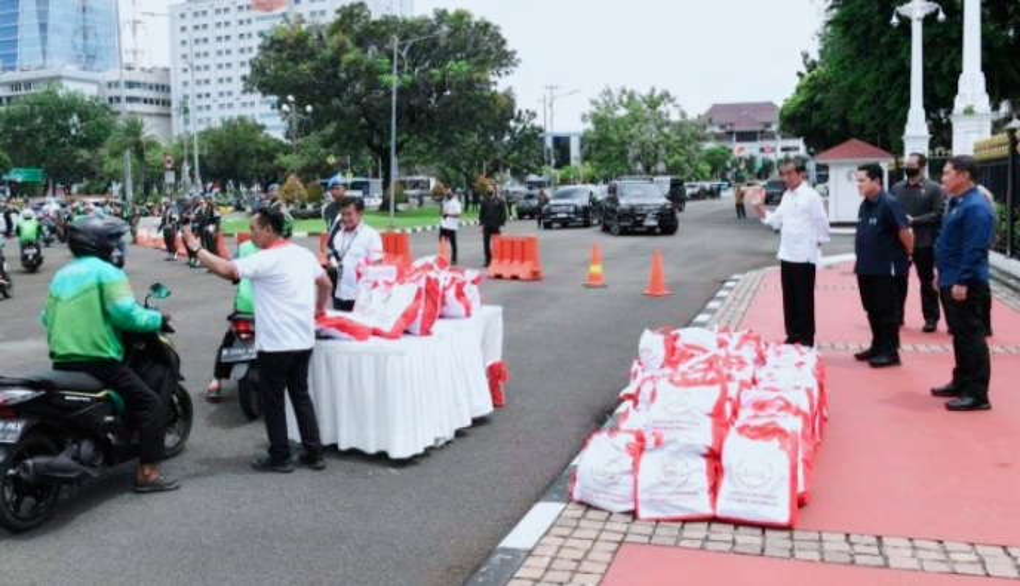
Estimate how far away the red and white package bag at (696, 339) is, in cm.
701.2
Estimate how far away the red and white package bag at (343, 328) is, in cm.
655.1
